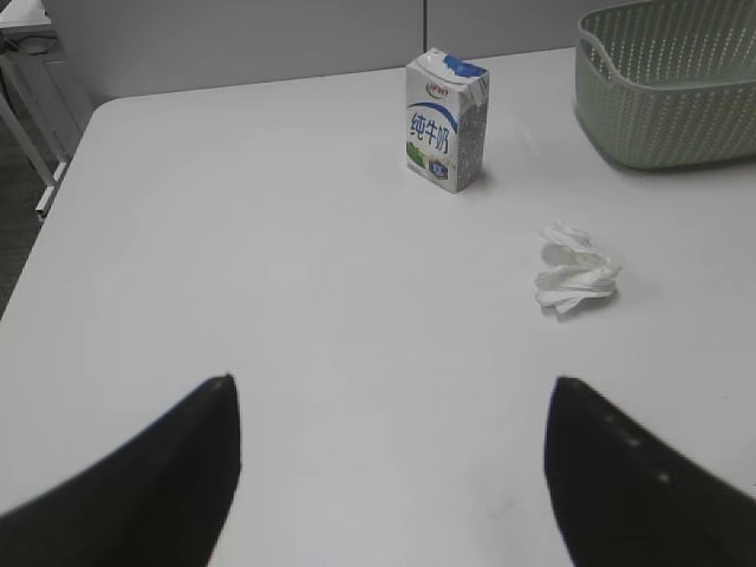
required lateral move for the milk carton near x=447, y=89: right
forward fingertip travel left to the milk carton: 367 millimeters
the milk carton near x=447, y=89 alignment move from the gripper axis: right: 48 millimeters and up: 38 millimeters
